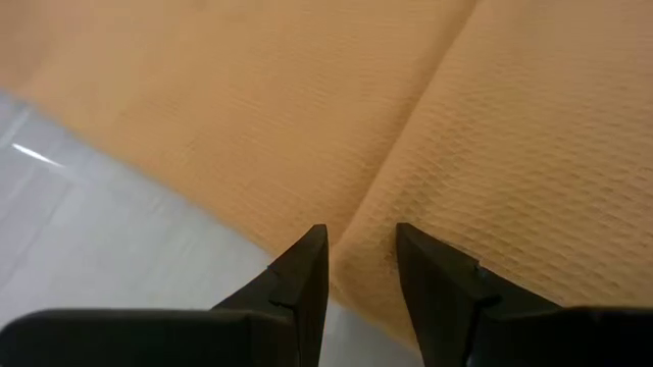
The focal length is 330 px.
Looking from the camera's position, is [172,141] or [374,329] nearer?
[374,329]

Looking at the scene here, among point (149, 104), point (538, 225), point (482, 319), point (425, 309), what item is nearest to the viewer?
point (482, 319)

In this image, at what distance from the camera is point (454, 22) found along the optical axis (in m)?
0.143

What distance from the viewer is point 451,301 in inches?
2.64

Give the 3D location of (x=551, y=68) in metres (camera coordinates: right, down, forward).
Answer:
(0.081, -0.043, 0.120)

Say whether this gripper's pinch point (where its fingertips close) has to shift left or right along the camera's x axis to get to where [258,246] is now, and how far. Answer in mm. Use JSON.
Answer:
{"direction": "left", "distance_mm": 40}

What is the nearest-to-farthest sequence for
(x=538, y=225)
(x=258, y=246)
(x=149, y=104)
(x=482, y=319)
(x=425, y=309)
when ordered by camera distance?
1. (x=482, y=319)
2. (x=425, y=309)
3. (x=538, y=225)
4. (x=258, y=246)
5. (x=149, y=104)

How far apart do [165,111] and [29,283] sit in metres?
0.114

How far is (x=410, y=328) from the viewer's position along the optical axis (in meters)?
0.110

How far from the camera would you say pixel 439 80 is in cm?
13.1

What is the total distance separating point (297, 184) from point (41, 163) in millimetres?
179

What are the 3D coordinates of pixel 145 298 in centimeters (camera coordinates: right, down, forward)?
(-8.6, 5.2, 15.2)

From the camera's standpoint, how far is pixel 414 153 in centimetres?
12.3

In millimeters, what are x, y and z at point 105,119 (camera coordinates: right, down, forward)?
(-127, -38, 186)

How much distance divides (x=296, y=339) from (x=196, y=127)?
13.4 centimetres

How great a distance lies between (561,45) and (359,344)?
0.440 feet

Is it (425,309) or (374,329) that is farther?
(374,329)

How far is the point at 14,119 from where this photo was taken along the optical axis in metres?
0.226

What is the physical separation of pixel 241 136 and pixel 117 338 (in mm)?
129

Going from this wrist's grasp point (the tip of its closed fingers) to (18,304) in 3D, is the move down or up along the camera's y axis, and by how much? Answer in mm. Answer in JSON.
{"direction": "down", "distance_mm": 41}

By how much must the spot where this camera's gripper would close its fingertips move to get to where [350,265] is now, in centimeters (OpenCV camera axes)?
(-0.3, 0.9, 0.9)

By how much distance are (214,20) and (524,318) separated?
207 mm

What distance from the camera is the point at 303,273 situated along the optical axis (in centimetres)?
7.0

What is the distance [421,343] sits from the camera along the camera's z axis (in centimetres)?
8.4

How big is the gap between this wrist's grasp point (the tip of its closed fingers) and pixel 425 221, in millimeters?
25

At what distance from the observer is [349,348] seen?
0.124 metres

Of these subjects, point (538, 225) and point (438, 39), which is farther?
point (438, 39)
